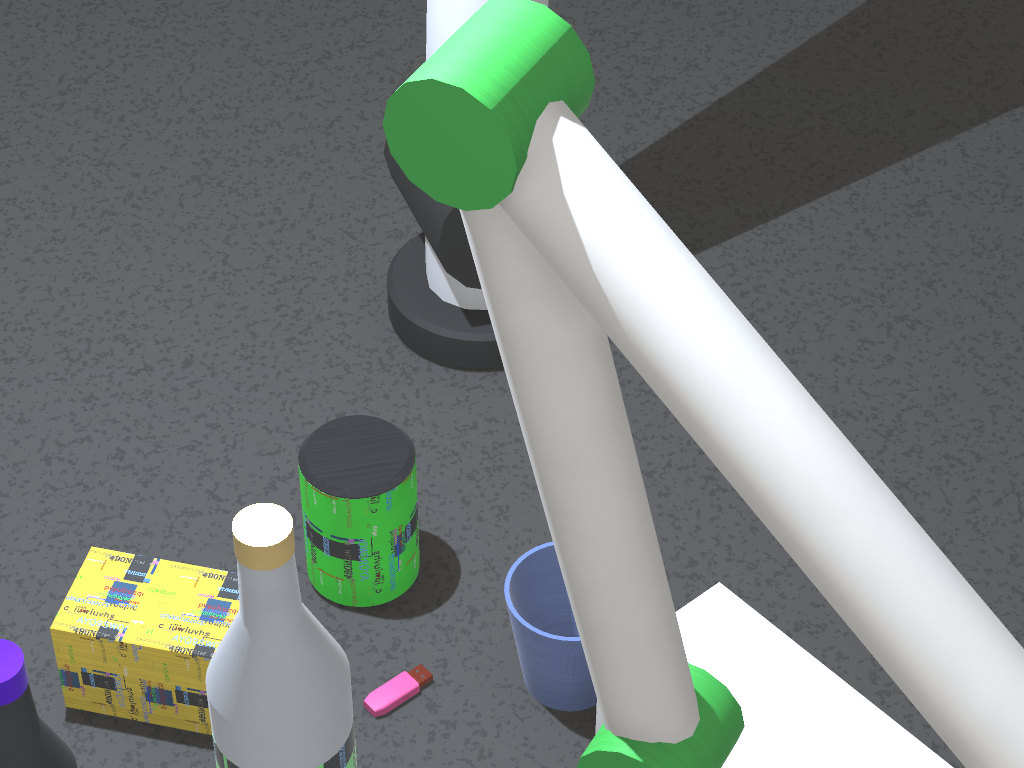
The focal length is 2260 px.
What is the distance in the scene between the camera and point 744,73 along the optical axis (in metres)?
1.915

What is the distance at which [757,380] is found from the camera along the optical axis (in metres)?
0.895

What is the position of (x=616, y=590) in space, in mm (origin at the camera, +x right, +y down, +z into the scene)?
(49, 97, 1062)

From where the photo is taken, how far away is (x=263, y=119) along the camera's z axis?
1.865 m

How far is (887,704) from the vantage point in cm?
141.5

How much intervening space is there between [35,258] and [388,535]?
1.507ft

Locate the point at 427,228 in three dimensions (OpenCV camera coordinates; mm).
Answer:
(-59, -108, 1569)

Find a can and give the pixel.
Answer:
(360, 510)

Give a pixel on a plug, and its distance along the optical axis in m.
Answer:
(397, 691), 1.411 m

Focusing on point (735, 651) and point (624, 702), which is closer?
point (624, 702)

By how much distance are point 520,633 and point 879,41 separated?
2.614 ft

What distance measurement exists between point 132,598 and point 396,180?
40.2 cm

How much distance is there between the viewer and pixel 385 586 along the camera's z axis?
1.459 metres

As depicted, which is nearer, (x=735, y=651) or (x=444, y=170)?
(x=444, y=170)

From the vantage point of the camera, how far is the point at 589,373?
0.996 m

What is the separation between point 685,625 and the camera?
4.482 ft

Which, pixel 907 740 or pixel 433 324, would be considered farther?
pixel 433 324

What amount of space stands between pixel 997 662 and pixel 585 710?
0.562m

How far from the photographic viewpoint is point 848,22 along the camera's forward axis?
6.470ft
